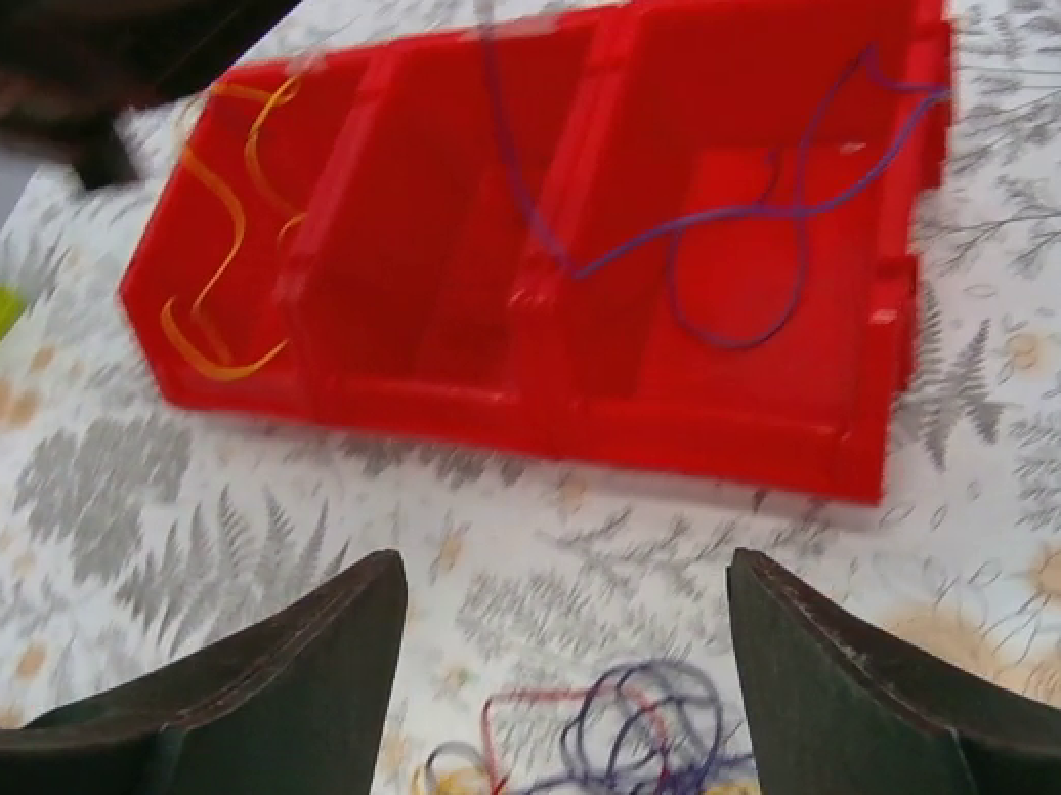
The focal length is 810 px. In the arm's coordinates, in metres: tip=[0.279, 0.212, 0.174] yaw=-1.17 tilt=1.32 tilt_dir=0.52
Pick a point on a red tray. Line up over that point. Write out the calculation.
Red tray: at (410, 310)
Where the gripper would land: (759, 692)
Error right in the picture ≈ -0.148 m
Error up in the picture ≈ 0.187 m
Picture right, in the arm's axes = (cos(yaw), sin(yaw)) = (cos(-1.17), sin(-1.17)) = (0.390, -0.921)
Picture up, in the arm's axes = (-sin(yaw), cos(yaw)) = (0.921, 0.390)
Move = error right × picture right + error up × picture up = -0.148 × (0.390, -0.921) + 0.187 × (0.921, 0.390) = (0.115, 0.209) m
Target = tip + move = (0.279, 0.212) + (0.115, 0.209) = (0.394, 0.421) m
Length of the move = √(0.115² + 0.209²) = 0.239 m
Lined up already (within 0.02 m)? 0.239 ≥ 0.02, so no
